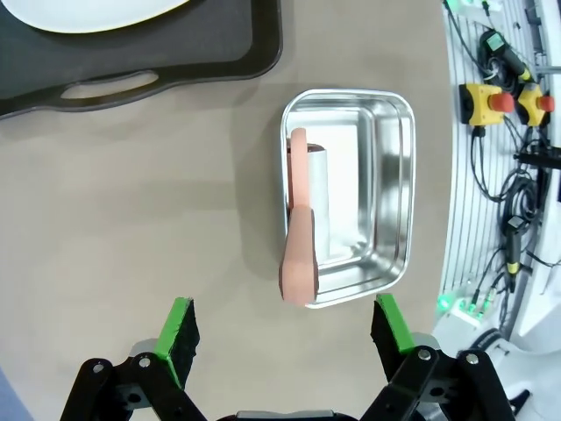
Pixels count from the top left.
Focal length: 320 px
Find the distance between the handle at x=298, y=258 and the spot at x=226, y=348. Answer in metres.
0.176 m
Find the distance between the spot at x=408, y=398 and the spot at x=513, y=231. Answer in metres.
0.738 m
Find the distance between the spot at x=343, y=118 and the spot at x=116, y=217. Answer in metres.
0.232 m
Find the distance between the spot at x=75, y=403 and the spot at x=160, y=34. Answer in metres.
0.264 m
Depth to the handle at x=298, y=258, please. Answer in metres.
0.214 m
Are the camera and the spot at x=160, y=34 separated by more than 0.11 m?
yes
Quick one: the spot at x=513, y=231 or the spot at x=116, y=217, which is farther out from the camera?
the spot at x=513, y=231
